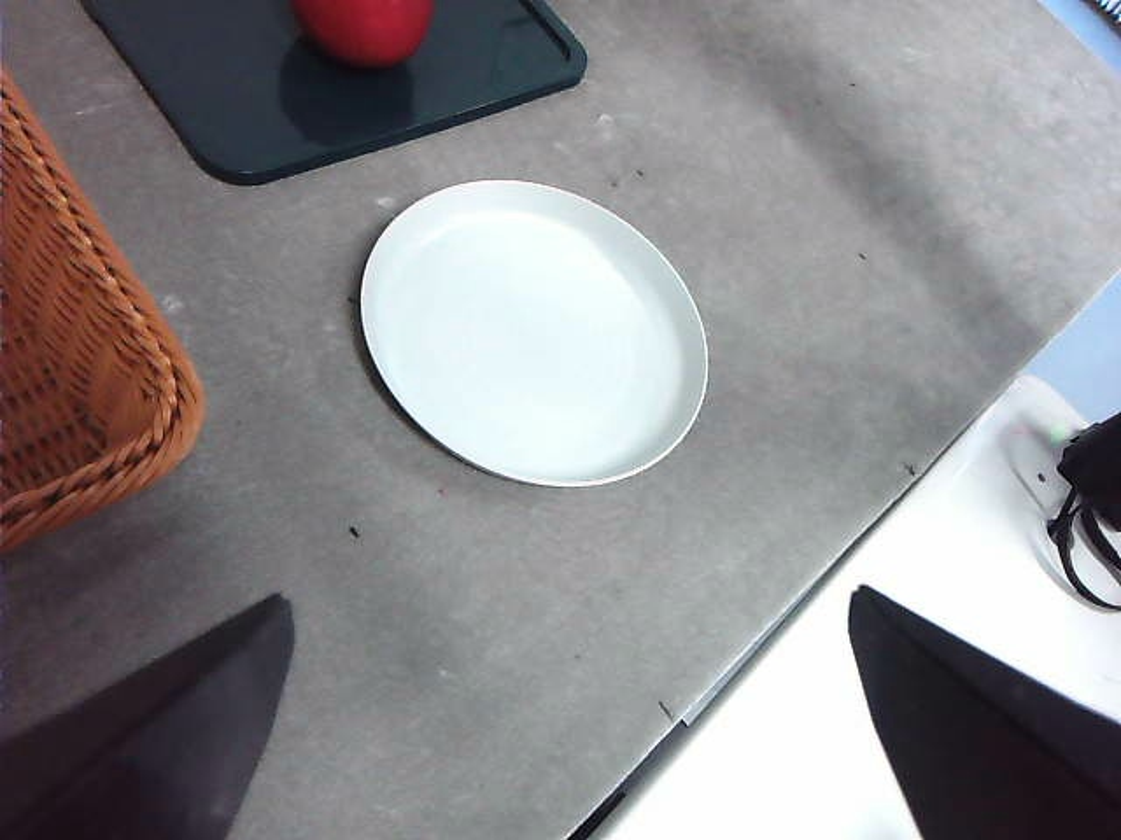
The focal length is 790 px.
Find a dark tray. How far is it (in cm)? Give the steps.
Location: (263, 109)
Endpoints: (149, 91), (554, 91)
Size in pixels = 554 - 149 = 405 px
Physical size ≈ 23.6 cm
Depth = focal length · physical size / size in pixels = 790 · 23.6 / 405 = 46.0 cm
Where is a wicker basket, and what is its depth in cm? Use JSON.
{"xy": [98, 384], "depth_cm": 31.2}
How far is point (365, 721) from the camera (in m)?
0.316
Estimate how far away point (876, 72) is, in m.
0.670
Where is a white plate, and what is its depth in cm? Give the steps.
Location: (535, 333)
Endpoints: (409, 209), (659, 459)
Size in pixels = √((659 - 409)² + (459 - 209)²) = 354 px
Physical size ≈ 18.7 cm
Depth = focal length · physical size / size in pixels = 790 · 18.7 / 354 = 41.7 cm
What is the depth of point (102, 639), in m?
0.299
